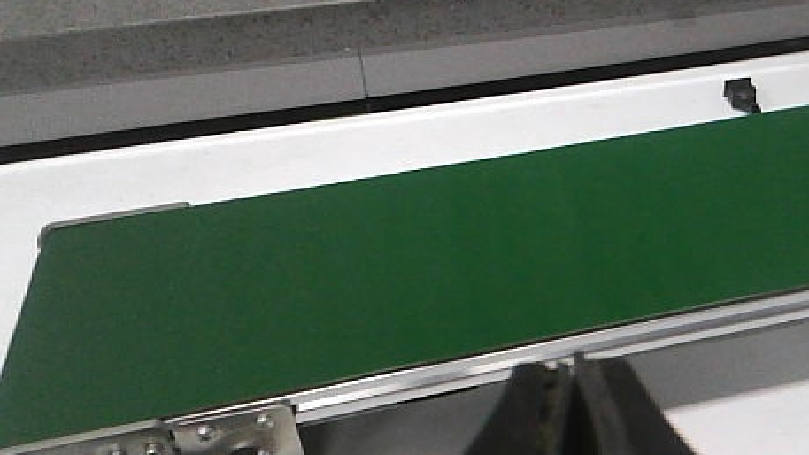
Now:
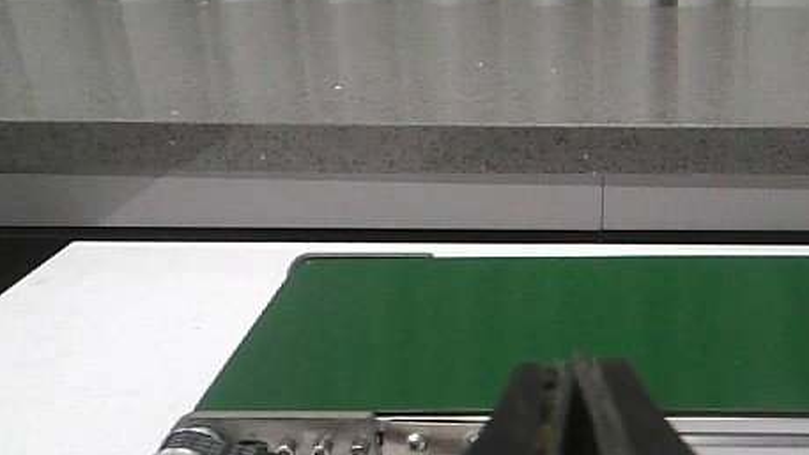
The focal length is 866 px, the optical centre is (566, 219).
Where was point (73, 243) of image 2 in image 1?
out of view
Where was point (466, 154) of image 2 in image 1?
[206, 48]
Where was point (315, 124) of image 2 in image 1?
[24, 38]
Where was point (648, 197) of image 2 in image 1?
[408, 62]
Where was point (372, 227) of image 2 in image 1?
[122, 130]
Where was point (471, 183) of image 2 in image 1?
[219, 73]
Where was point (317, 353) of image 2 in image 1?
[90, 353]
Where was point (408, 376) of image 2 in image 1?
[186, 365]
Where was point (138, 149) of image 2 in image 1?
out of view
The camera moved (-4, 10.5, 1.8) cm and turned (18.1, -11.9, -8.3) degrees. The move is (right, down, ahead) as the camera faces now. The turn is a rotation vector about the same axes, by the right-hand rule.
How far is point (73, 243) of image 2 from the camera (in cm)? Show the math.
Same point in image 1: out of view, so can't triangulate
Depth by eye ≈ 68.6 cm
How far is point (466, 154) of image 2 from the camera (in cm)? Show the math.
Same point in image 1: (206, 48)
Lens distortion: small
Without the rotation = (206, 48) rotated by (-18.1, 11.9, 8.3) degrees = (415, 292)
Disparity in y = 292 - 154 = 138 px
Pixels from centre = 292 - 219 = 73 px
Depth = (focal length * move down - pixels from centre * move ahead) / disparity = (866 * 10.5 - 73 * 1.8) / 138 = (9093 - 131.4) / 138 = 8961.6 / 138 = 64.9 cm
